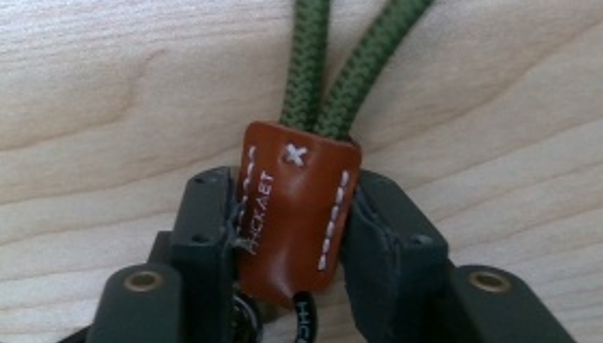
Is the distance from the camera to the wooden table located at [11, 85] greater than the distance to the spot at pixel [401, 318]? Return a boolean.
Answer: True
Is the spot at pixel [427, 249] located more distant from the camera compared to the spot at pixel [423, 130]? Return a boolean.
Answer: False
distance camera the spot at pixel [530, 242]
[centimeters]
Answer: 11.5 centimetres.
